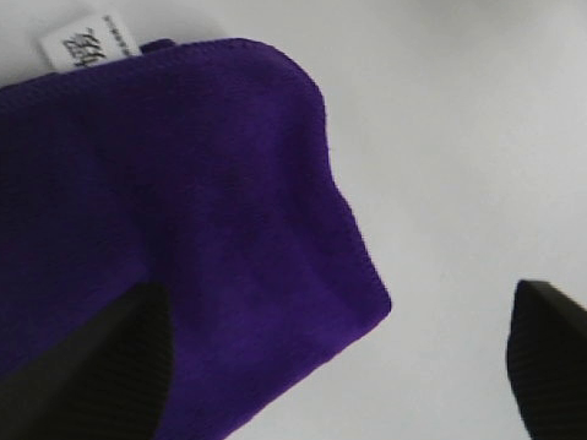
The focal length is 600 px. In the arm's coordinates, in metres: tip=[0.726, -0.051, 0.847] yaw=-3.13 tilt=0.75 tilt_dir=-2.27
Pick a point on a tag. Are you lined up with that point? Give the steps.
Tag: at (98, 39)
Where the gripper would land if lowered vertically: (176, 304)
Offset right in the image ≈ -0.030 m
Offset up in the image ≈ 0.091 m
Image right, in the arm's axes = (cos(yaw), sin(yaw)) = (cos(-3.13), sin(-3.13)) = (-1.000, -0.012)
Image up, in the arm's axes = (-sin(yaw), cos(yaw)) = (0.012, -1.000)
Move = offset right × image right + offset up × image up = -0.030 × (-1.000, -0.012) + 0.091 × (0.012, -1.000) = (0.031, -0.091) m
Goal = tip + move = (0.726, -0.051) + (0.031, -0.091) = (0.757, -0.142) m
Distance to move = √(0.031² + (-0.091)²) = 0.096 m
Lined up (within 0.02 m)? 0.096 ≥ 0.02, so no
